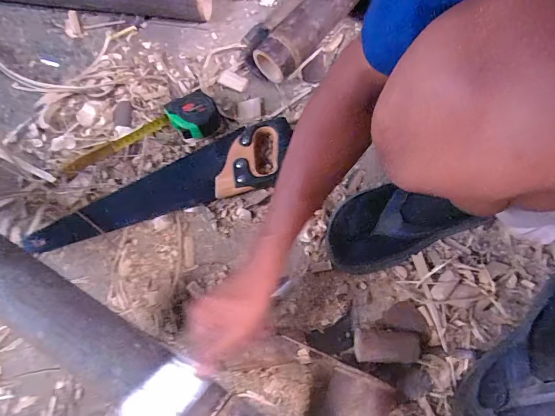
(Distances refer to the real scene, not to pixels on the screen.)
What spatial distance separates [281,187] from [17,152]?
21.51 inches

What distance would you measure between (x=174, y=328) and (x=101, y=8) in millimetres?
636

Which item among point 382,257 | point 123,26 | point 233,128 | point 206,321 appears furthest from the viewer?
point 123,26

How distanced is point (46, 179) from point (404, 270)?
59.3 centimetres

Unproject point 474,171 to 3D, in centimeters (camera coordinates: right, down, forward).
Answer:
(9.5, -1.8, 17.4)

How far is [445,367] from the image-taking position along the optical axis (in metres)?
0.489

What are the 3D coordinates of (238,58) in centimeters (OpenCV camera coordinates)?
(-7.4, -28.4, 71.0)

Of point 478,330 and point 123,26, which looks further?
point 123,26

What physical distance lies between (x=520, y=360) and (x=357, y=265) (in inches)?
9.32

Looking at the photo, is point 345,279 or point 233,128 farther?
point 233,128

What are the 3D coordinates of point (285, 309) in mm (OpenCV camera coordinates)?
(13, 147, 537)

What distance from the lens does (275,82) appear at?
671 millimetres

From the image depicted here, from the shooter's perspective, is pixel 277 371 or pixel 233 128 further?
pixel 233 128

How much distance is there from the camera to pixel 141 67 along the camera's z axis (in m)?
0.726

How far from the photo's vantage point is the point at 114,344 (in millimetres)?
418

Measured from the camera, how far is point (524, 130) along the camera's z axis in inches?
6.50

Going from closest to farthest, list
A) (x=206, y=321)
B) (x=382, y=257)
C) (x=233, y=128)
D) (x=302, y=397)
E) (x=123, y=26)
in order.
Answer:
(x=206, y=321) < (x=302, y=397) < (x=382, y=257) < (x=233, y=128) < (x=123, y=26)

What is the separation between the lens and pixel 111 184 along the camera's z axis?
630 millimetres

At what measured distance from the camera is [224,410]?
397mm

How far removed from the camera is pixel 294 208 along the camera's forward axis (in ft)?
1.284

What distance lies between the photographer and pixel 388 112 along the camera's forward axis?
7.70 inches

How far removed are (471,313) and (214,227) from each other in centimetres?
40.3

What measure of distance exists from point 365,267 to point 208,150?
0.325m
